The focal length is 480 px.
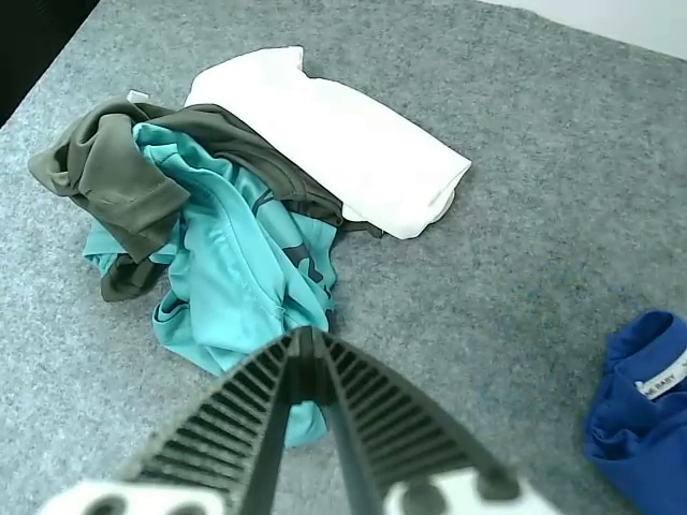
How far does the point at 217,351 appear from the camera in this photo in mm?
321

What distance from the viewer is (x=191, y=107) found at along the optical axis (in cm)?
33.2

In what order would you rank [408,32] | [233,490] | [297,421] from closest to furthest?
1. [233,490]
2. [297,421]
3. [408,32]

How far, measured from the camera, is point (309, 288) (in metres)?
0.311

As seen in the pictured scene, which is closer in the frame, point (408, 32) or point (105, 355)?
point (105, 355)

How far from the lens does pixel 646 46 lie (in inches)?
15.80

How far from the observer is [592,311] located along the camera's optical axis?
0.336 meters

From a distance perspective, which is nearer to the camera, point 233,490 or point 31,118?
point 233,490

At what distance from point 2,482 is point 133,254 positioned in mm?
181

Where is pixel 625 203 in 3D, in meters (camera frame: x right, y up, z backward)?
(0.210, 0.041, -0.361)

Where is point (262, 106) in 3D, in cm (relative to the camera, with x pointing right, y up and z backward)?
(-5.5, 10.6, -33.8)

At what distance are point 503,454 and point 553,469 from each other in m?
0.031

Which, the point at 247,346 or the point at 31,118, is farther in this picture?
the point at 31,118

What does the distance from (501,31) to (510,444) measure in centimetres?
33.3

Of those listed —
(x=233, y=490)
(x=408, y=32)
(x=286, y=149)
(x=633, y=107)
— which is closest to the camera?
(x=233, y=490)

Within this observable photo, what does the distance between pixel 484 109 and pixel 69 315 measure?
1.185 ft

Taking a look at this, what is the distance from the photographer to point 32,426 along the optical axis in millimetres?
340

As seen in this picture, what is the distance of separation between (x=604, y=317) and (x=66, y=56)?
501 millimetres

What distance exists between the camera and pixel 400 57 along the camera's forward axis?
41.7cm

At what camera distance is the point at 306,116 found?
33.8 centimetres

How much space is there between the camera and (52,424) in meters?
0.339

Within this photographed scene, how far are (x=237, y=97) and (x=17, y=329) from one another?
0.239 m

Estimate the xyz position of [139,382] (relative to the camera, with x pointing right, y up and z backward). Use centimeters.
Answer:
(-14.3, -8.8, -34.4)
